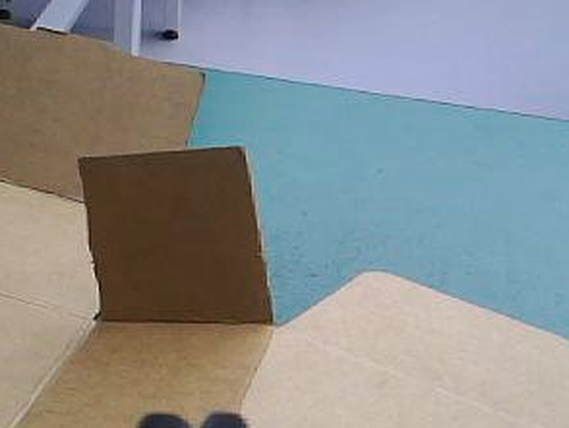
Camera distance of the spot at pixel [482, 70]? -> 2.620 m
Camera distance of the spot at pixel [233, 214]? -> 0.452 m
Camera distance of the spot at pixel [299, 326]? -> 0.500 m
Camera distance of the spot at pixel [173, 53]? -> 2.437 m
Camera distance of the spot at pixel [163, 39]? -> 2.513 m
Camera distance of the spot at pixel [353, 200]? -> 0.631 m
